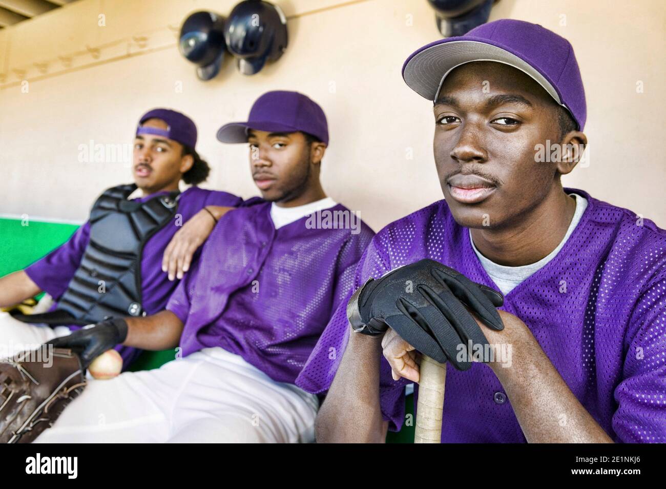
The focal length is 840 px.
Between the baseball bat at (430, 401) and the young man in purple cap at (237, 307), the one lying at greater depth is the young man in purple cap.
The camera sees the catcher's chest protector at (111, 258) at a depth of 1.88 meters.
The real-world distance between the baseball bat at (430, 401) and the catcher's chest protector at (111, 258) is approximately 1.10 meters.
